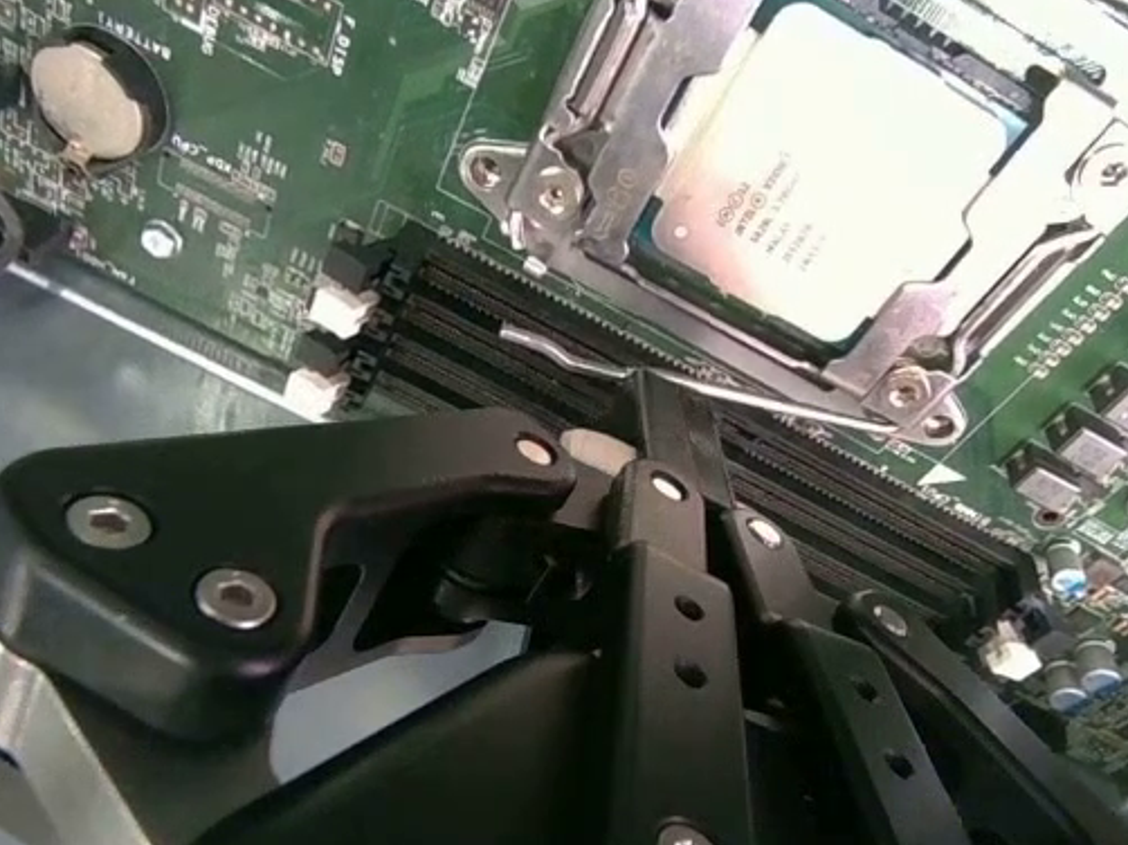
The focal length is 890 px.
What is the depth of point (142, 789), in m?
0.064
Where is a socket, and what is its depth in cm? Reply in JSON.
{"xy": [560, 138], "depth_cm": 14.3}
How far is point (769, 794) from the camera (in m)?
0.083
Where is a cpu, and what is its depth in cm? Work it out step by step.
Position in the image: (839, 160)
Endpoints: (762, 309), (896, 52)
Span in the image = sqrt((896 - 762)**2 + (309 - 52)**2) = 290 px
True span ~ 4.4 cm
Depth = focal length * true span / span in the image = 890 * 4.4 / 290 = 13.5 cm
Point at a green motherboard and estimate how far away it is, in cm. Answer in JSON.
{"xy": [268, 28], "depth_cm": 14.5}
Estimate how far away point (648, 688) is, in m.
0.078
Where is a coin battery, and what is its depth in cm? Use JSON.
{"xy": [82, 93], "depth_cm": 15.2}
